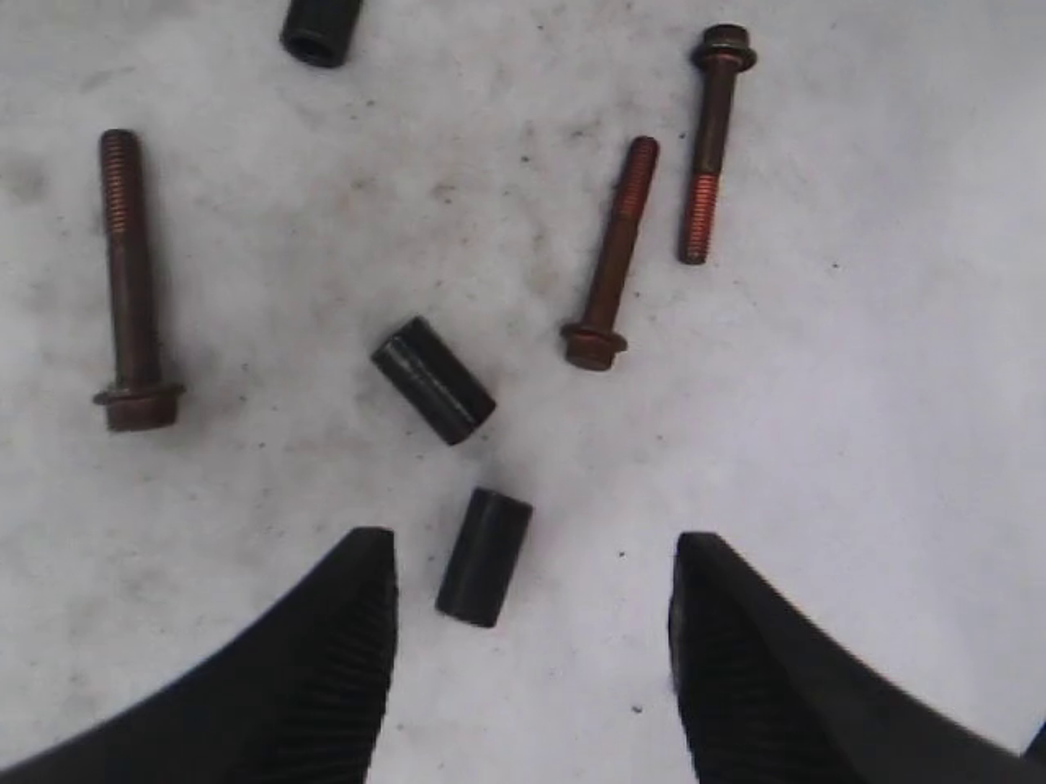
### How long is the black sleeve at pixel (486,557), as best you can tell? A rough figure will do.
About 3 cm

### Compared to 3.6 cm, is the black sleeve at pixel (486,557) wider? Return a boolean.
False

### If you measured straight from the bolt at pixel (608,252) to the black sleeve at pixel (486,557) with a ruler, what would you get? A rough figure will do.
About 9 cm

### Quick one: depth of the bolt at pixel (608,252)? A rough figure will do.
About 24 cm

